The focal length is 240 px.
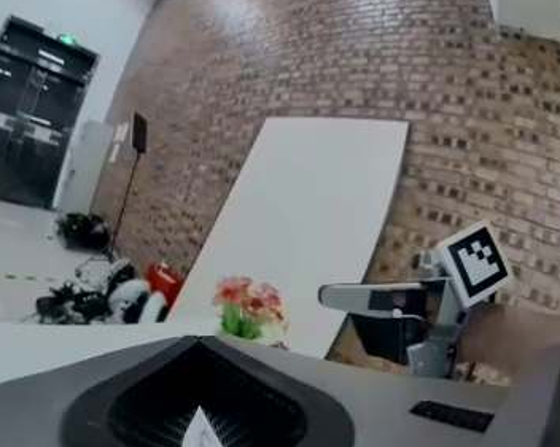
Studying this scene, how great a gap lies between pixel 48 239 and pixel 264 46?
3.328m

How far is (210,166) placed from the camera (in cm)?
188.9

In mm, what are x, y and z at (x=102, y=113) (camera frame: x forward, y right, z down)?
(3600, -3356, -2265)

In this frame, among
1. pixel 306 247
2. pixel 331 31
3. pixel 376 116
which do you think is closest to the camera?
pixel 306 247

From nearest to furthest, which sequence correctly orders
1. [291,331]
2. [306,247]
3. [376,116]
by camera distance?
[291,331] < [306,247] < [376,116]

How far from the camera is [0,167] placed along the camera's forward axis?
2234mm

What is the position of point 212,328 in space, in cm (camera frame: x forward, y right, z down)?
(59.6, -16.6, 28.4)

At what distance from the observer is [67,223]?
228.3 cm

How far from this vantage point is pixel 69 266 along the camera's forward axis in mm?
1814

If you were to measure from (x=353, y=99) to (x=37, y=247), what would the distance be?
330.8 centimetres

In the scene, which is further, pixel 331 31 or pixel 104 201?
pixel 104 201

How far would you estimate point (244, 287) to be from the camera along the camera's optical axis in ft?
1.626

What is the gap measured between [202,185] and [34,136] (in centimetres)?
391.7

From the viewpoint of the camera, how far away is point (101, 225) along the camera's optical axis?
2.556 meters

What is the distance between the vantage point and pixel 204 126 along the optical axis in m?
2.018

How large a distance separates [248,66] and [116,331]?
217.0 centimetres

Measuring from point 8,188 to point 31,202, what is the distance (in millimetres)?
513

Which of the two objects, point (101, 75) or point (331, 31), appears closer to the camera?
point (331, 31)

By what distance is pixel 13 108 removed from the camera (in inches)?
85.93

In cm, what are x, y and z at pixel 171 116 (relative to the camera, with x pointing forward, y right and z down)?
(233.6, -114.5, -121.3)

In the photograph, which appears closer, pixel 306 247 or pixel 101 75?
pixel 306 247

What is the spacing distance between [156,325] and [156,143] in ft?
8.120

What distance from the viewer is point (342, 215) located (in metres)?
1.157
